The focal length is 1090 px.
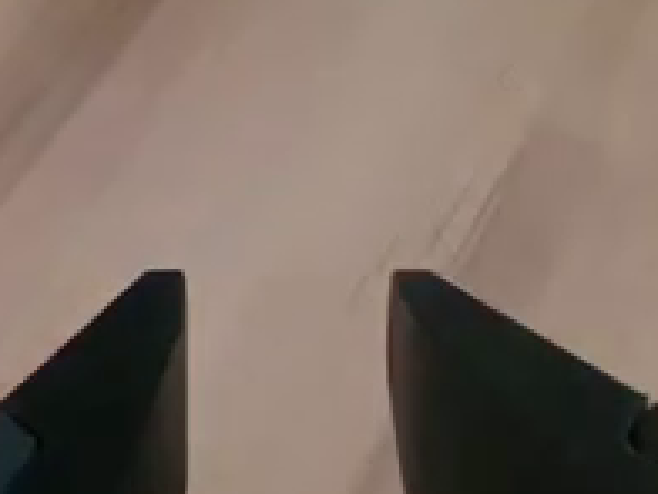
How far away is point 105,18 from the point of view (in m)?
0.310

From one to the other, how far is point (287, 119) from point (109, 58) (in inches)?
2.13

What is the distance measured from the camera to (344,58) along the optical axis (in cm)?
31.8

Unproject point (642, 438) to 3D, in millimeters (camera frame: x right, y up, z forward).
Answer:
(20, -12, 74)

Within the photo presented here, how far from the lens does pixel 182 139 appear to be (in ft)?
0.985

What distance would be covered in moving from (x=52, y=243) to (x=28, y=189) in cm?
1.7

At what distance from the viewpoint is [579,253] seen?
1.006ft

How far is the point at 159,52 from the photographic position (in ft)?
1.013

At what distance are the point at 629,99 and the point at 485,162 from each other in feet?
0.166

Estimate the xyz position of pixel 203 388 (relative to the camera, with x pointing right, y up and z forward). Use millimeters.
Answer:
(-32, -35, 276)

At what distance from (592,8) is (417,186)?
0.085 meters

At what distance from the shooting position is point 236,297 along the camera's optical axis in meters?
0.286

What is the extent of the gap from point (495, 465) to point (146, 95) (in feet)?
0.781

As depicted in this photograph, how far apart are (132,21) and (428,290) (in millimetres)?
230

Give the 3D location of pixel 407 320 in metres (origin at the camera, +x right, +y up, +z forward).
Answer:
(0.007, -0.006, 0.101)

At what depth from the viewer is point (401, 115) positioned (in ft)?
1.030

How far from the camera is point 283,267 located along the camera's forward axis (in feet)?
0.956

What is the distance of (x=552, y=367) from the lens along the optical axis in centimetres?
8.5
